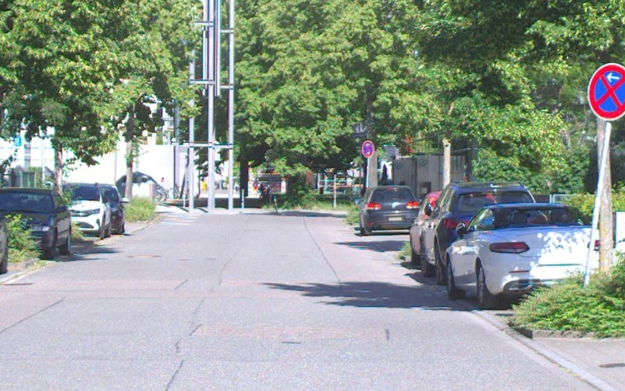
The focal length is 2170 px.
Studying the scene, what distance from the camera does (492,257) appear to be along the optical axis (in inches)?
1138

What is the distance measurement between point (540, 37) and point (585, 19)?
36.5 inches

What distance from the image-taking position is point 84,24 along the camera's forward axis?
3861 cm

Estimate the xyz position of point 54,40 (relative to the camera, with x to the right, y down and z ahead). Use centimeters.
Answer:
(-453, -270, 3808)

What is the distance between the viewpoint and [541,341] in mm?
22878

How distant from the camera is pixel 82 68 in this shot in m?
38.6

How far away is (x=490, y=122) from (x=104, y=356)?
87.0ft

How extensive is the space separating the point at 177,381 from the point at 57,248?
25.0m

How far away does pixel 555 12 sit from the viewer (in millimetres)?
23980

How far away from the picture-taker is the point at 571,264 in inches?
1084

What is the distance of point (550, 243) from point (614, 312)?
523 centimetres

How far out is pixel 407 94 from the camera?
7803 centimetres

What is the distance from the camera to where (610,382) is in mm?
17893

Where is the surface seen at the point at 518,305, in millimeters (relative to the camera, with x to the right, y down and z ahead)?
(2766, 1469, 28999)

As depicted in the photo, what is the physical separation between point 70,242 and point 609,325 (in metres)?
23.5

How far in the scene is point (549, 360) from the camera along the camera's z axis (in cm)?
2055

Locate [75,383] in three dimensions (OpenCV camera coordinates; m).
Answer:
(-1.90, 1.50, 17.40)
